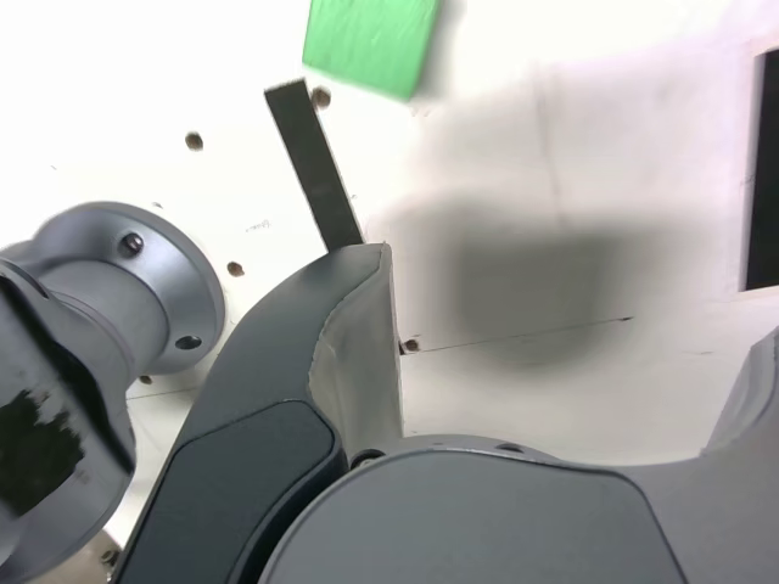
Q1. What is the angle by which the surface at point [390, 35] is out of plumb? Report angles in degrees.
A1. 89 deg

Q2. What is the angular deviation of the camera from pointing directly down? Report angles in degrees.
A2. 31 deg

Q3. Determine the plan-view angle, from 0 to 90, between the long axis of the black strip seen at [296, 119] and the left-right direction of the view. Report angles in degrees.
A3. 72 deg

